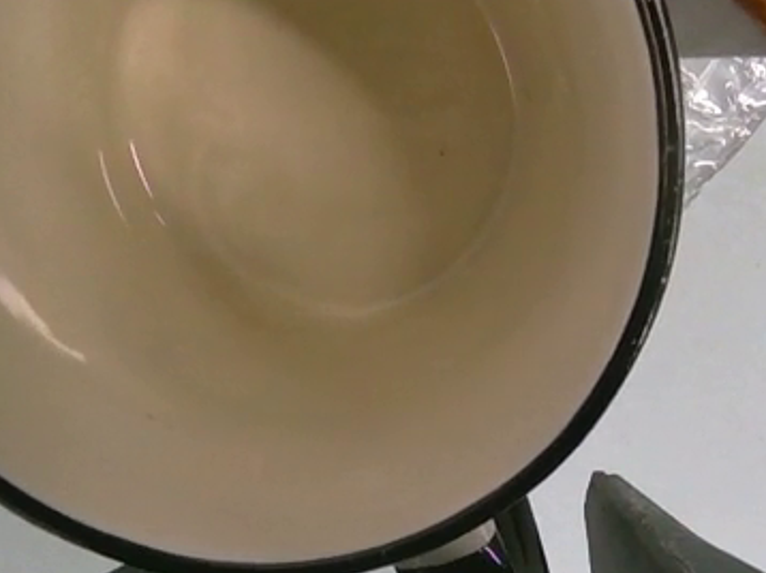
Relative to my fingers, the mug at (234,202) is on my left.
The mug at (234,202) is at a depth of 13.4 cm.
